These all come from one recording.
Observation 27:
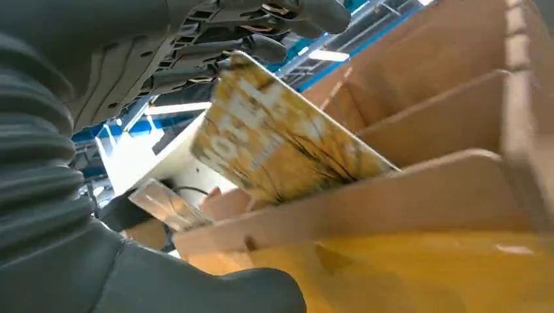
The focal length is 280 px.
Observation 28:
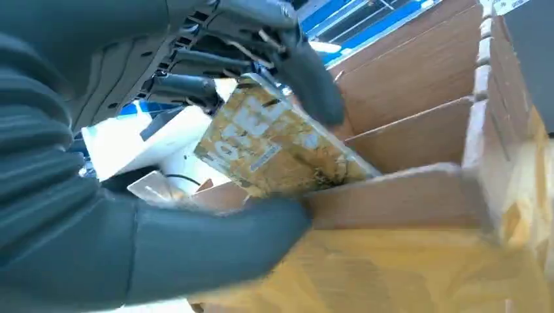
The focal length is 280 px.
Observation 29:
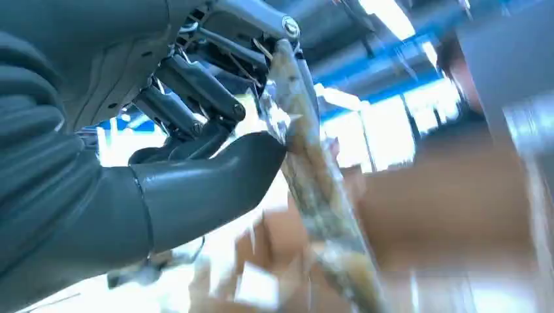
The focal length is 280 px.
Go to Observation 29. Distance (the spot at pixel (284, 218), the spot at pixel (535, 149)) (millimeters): 223
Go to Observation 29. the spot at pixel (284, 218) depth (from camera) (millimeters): 242
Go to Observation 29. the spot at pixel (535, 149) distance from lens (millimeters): 239
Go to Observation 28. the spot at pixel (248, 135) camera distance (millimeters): 90
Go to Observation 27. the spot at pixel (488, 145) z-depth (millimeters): 72
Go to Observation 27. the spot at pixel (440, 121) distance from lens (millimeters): 77
